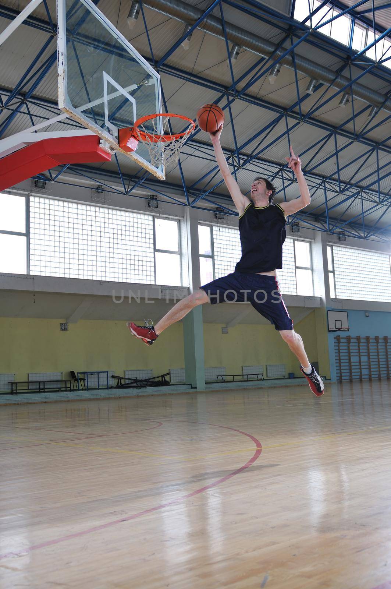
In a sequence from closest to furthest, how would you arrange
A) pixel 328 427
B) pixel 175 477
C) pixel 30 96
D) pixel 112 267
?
pixel 175 477 < pixel 328 427 < pixel 30 96 < pixel 112 267

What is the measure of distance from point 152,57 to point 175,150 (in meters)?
6.84

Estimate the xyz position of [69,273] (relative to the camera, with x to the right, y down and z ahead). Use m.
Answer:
(-4.49, -0.75, 18.27)

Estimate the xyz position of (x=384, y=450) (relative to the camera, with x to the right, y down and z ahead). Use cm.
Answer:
(159, 131, 432)

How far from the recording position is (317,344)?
2595cm

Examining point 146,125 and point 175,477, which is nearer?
point 175,477

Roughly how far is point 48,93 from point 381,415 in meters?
12.7

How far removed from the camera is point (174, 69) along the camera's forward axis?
1500cm

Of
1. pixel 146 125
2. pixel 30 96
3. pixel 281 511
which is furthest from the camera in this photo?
pixel 30 96

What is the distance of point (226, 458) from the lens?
418cm

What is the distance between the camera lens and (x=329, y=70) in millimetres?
16266

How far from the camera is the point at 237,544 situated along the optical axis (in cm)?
202

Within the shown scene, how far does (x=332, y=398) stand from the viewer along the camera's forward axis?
42.5 feet

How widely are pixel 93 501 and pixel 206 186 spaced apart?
19.9 meters

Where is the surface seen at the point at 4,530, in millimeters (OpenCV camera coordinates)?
(-860, 1064, 2318)

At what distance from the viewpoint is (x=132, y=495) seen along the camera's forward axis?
295cm

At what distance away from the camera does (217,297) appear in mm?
4555

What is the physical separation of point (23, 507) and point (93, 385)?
1808 cm

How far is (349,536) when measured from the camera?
206 cm

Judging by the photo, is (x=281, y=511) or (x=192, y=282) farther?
(x=192, y=282)

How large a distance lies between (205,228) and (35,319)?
26.5 ft

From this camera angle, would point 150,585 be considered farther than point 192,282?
No

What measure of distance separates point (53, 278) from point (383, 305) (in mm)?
18770
